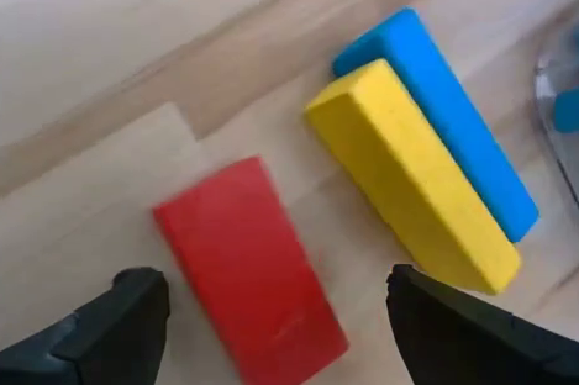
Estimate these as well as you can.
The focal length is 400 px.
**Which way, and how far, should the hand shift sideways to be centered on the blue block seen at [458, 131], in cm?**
Right by 4.7 cm

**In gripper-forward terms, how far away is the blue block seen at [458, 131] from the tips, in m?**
0.009 m

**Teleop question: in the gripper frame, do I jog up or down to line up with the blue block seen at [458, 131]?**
Up

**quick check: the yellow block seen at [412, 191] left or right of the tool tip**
Right

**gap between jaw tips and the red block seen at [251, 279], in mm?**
16 mm

